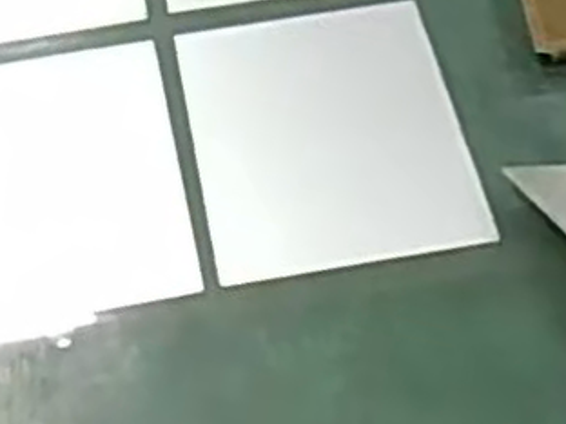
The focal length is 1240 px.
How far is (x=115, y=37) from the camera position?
15.99 inches

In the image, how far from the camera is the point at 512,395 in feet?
1.05

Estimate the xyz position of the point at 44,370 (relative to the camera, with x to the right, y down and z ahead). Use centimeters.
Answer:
(-6.1, 4.1, 31.8)

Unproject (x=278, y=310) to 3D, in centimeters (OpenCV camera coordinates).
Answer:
(-0.1, 2.7, 33.8)

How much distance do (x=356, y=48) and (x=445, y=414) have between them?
0.433 feet

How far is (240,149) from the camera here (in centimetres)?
37.1

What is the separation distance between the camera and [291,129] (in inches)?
14.84

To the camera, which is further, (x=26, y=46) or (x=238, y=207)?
(x=26, y=46)

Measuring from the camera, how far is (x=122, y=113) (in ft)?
1.26

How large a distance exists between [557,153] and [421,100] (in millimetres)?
45

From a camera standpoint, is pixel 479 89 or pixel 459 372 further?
pixel 479 89

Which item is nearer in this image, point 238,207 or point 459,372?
point 459,372

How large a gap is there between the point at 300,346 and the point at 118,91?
0.11 m

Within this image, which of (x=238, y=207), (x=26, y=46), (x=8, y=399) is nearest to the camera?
(x=8, y=399)

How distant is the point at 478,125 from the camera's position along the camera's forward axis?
0.38m

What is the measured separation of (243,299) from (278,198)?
0.04 metres

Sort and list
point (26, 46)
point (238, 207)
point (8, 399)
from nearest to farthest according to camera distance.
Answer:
point (8, 399)
point (238, 207)
point (26, 46)

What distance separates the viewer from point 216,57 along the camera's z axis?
0.39m

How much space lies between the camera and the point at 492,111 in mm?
379

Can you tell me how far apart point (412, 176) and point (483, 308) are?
1.91 inches

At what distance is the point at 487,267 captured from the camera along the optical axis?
344 mm

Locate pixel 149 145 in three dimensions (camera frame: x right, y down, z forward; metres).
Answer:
(-0.040, -0.020, 0.376)

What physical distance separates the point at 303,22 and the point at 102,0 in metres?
0.07
